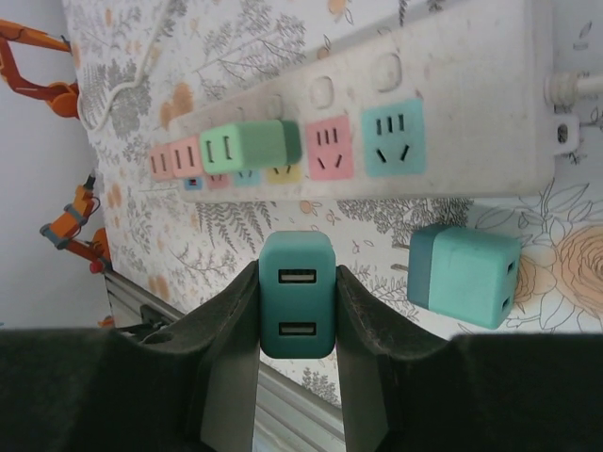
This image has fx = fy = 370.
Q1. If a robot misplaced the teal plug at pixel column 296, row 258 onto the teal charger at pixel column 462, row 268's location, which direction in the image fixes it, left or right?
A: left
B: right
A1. A

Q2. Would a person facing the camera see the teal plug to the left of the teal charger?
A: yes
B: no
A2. B

